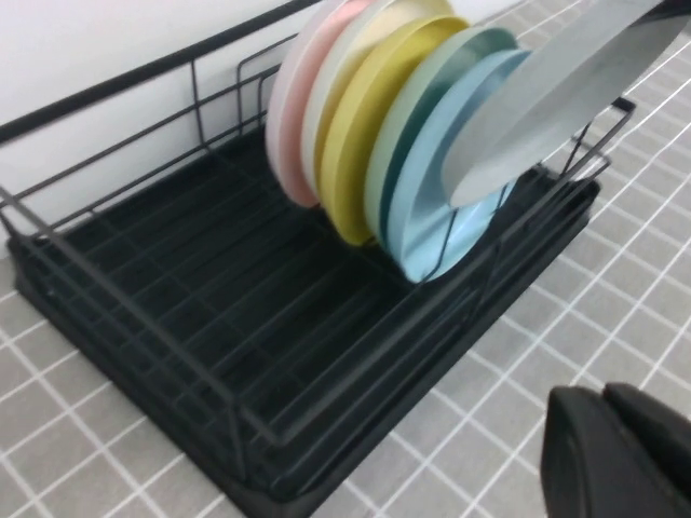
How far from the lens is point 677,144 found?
2.235ft

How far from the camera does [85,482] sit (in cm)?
41.4

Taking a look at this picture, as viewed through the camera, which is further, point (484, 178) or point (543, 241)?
point (543, 241)

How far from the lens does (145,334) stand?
0.467 meters

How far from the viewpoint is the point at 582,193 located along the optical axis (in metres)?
0.552

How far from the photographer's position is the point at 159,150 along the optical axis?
22.29 inches

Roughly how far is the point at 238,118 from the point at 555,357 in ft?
1.145

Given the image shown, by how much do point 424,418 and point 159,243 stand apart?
25.0 cm

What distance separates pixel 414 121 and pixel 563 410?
0.325m

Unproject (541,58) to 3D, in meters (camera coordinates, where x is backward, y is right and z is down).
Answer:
(-0.340, 0.103, -0.108)

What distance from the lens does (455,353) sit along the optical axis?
1.546 feet

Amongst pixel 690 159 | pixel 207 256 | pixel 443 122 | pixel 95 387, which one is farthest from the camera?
pixel 690 159

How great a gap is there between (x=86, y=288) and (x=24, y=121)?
12.5cm

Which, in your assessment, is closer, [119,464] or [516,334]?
[119,464]

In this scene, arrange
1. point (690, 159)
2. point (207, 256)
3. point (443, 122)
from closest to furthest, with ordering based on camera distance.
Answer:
point (443, 122)
point (207, 256)
point (690, 159)

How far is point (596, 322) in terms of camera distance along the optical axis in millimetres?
513

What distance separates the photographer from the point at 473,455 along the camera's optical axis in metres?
0.435

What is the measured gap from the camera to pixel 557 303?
0.522 m

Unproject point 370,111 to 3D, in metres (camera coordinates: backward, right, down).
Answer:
(-0.425, 0.019, -0.102)

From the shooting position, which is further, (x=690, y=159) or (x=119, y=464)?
(x=690, y=159)

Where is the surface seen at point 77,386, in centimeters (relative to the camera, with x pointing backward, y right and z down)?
(-45.7, -18.4, 8.3)

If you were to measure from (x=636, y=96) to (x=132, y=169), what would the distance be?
55.1 centimetres

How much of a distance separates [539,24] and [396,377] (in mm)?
587
